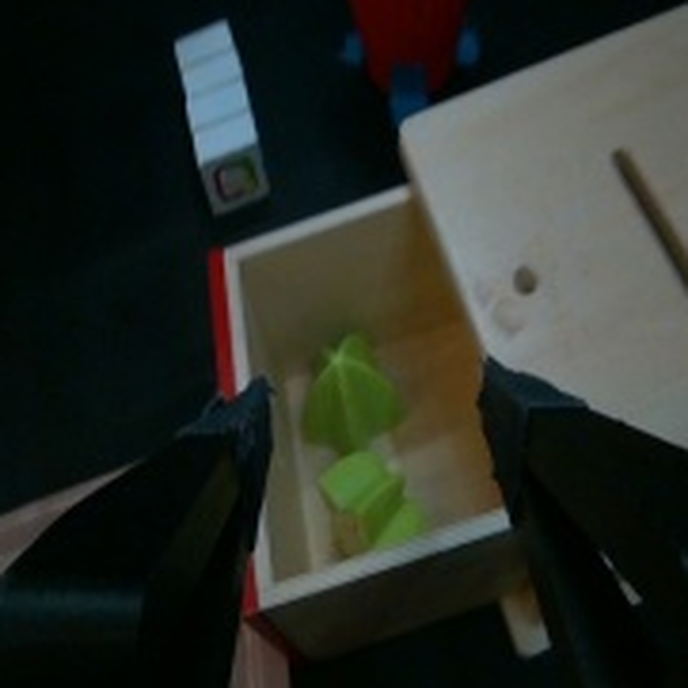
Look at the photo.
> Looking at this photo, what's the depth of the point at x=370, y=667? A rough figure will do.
268 millimeters
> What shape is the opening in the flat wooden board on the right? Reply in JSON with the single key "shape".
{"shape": "round"}
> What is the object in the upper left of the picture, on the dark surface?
A row of small white blocks
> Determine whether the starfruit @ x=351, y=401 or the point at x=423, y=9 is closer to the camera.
the starfruit @ x=351, y=401
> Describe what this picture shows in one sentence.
Two dark gripper fingers reach over an open wooden box holding green, ridged, star-shaped objects, with a wooden board, white blocks and a red and blue object nearby on a dark surface.
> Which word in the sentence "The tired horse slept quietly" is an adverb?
The adverb in that sentence is "quietly".
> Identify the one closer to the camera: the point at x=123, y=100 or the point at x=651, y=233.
the point at x=651, y=233
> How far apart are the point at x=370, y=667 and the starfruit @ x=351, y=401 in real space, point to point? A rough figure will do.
91 millimeters
